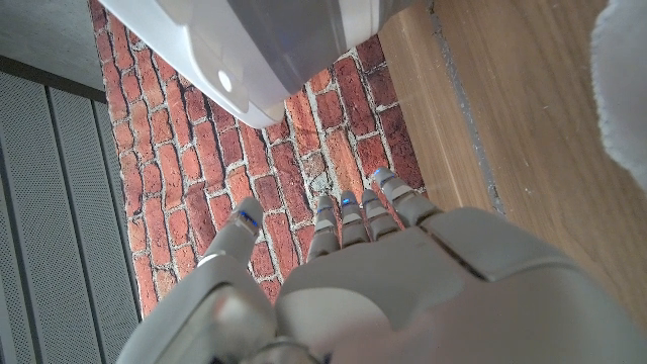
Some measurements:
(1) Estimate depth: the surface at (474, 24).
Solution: I'd estimate 19.2 cm.
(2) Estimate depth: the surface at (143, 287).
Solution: I'd estimate 62.1 cm.
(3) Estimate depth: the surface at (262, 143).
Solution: I'd estimate 58.4 cm.
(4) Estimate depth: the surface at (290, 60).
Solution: I'd estimate 15.7 cm.
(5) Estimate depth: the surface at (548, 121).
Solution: I'd estimate 14.8 cm.
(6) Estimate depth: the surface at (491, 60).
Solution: I'd estimate 18.4 cm.
